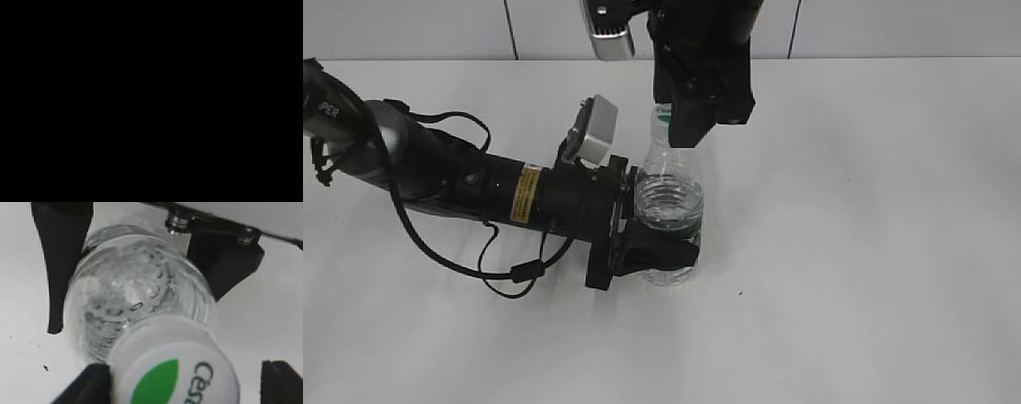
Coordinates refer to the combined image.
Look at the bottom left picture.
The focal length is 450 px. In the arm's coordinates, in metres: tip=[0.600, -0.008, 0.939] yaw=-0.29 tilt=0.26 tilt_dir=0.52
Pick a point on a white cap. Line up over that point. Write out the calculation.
White cap: at (175, 391)
Where the gripper would land: (189, 397)
Gap right in the image ≈ -0.006 m
Gap up in the image ≈ 0.011 m
Image right, in the arm's axes = (cos(yaw), sin(yaw)) = (cos(-0.29), sin(-0.29)) = (0.958, -0.286)
Image up, in the arm's axes = (-sin(yaw), cos(yaw)) = (0.286, 0.958)
Move = gap right × image right + gap up × image up = -0.006 × (0.958, -0.286) + 0.011 × (0.286, 0.958) = (-0.003, 0.012) m
Target = tip + move = (0.600, -0.008) + (-0.003, 0.012) = (0.597, 0.004) m
Length of the move = √((-0.003)² + 0.012²) = 0.012 m
Already lined up (within 0.02 m)? 0.012 < 0.02, so yes
